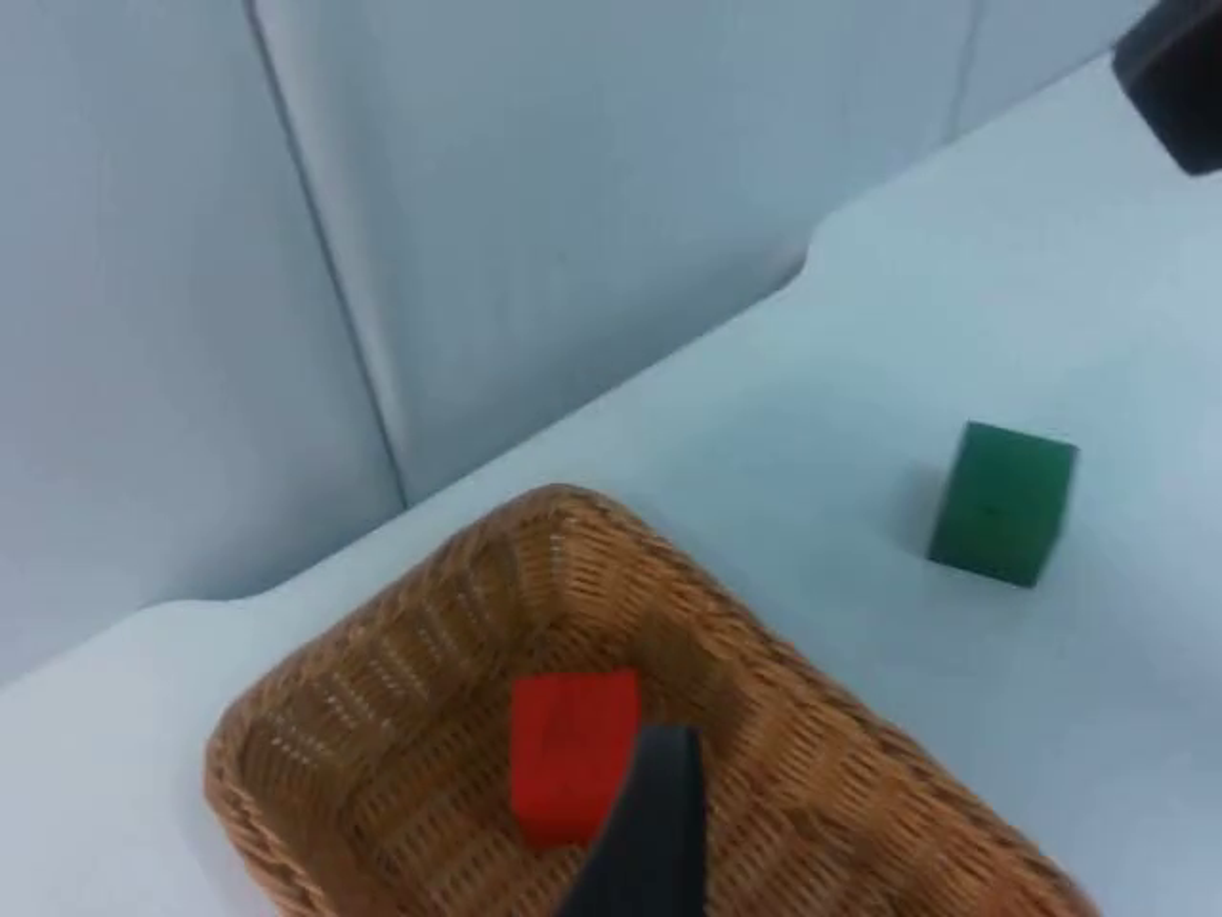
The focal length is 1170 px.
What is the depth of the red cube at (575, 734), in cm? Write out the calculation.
Actual size ≈ 6.5 cm
Endpoints: (575, 673), (575, 843)
Apparent size = 843 - 673 = 170 px
Distance = focal length · actual size / apparent size = 1170 · 6.5 / 170 = 44.7 cm
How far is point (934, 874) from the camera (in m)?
0.423
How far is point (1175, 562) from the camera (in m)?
0.540
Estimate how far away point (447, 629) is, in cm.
48.8
